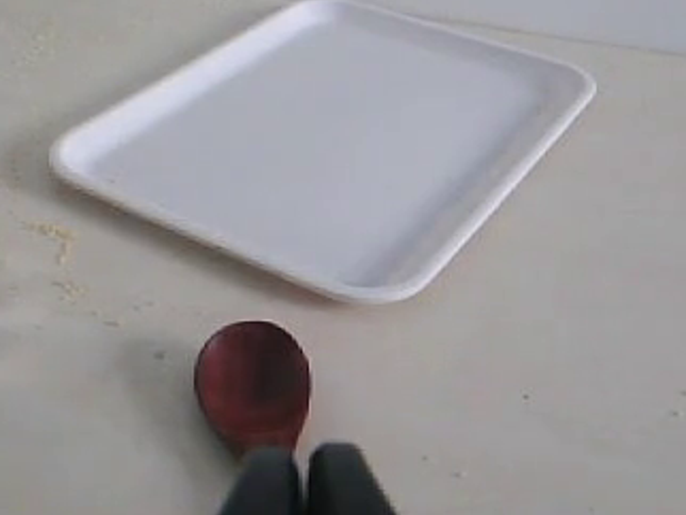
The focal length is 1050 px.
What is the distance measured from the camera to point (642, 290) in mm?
458

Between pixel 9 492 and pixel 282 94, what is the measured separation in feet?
0.973

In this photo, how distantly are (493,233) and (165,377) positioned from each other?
0.573ft

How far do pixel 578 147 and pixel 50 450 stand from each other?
32.4 centimetres

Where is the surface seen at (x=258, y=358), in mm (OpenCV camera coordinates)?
(-31, 37, 380)

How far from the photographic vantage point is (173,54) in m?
0.611

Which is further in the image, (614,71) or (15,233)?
(614,71)

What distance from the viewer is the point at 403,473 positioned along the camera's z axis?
0.361 meters

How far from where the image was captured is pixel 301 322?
1.382 feet

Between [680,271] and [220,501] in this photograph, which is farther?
[680,271]

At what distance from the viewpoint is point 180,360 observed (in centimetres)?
39.7

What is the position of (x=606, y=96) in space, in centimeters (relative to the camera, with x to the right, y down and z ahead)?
(15.1, -9.2, 60.7)

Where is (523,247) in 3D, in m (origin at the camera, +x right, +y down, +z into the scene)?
(0.081, -0.004, 0.477)

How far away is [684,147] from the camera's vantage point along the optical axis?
0.564 meters

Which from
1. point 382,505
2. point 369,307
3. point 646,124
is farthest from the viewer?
point 646,124

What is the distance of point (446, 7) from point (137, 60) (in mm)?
204

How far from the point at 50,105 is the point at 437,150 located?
205 millimetres

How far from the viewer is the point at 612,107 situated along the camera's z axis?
597 mm

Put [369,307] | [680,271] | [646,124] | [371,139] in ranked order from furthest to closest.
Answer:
1. [646,124]
2. [371,139]
3. [680,271]
4. [369,307]

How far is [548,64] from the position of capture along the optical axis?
0.614m

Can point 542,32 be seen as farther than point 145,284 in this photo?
Yes

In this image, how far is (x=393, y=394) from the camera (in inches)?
15.43

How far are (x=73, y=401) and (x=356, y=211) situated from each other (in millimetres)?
168
